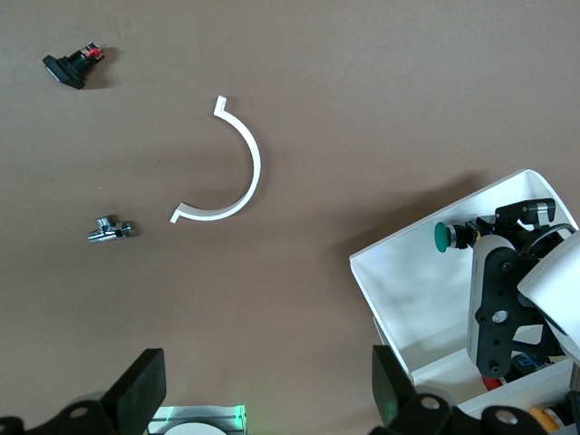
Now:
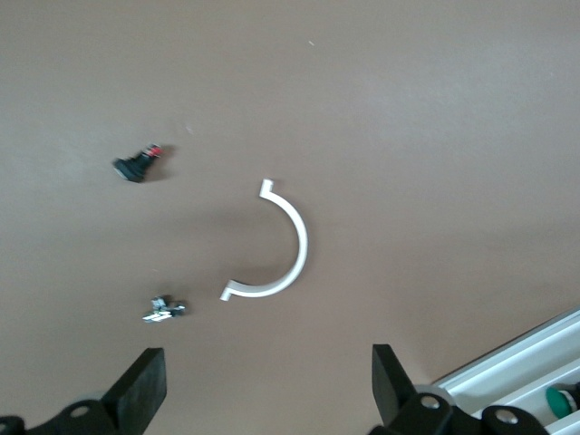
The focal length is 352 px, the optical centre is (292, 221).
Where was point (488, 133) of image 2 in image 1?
[455, 65]
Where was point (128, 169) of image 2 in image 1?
[62, 70]
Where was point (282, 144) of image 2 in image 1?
[239, 57]
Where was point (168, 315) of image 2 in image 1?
[114, 236]
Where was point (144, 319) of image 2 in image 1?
[89, 238]
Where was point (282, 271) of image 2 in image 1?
[234, 195]
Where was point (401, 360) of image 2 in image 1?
[347, 289]
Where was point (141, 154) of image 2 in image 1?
[79, 54]
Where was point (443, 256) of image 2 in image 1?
[396, 190]
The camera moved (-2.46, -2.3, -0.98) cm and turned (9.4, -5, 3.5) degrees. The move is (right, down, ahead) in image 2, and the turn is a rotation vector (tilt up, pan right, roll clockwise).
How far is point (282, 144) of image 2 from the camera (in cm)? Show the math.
In image 1: (239, 57)
Lens distortion: small
Without the rotation = (239, 57) rotated by (-9.4, 5, -3.5) degrees = (265, 126)
Shift in y = 126 − 144 = -18 px
Pixels from centre = 126 − 221 = -95 px
Depth = (focal length × move down − pixels from centre × move ahead) ÷ shift = (352 × (-2.3) − (-95) × (-0.98)) ÷ (-18) = (-809.6 − 93.1) ÷ (-18) = -902.7 ÷ (-18) = 50.2 cm
